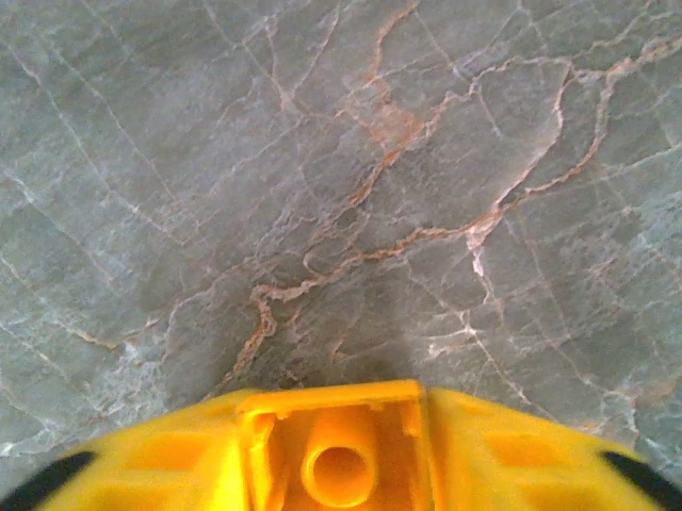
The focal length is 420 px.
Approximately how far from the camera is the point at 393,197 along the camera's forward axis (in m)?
0.087

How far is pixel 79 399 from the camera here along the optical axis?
0.098 m

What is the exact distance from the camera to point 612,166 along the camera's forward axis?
84mm

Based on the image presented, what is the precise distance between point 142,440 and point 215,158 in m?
0.055

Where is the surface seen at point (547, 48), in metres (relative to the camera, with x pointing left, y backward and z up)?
(-0.040, -0.081, 0.040)

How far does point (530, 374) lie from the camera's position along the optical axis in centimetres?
9.2

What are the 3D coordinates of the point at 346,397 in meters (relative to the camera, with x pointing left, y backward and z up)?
(0.000, -0.080, -0.028)

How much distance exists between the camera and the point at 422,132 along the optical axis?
0.278 feet

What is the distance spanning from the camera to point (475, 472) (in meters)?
0.062

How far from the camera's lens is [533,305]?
89 millimetres

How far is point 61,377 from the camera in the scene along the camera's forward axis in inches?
3.83

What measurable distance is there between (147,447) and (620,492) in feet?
0.233

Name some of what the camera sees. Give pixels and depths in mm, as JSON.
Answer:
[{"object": "orange-yellow brick", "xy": [338, 460], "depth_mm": 83}]

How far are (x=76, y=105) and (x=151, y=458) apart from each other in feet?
0.238
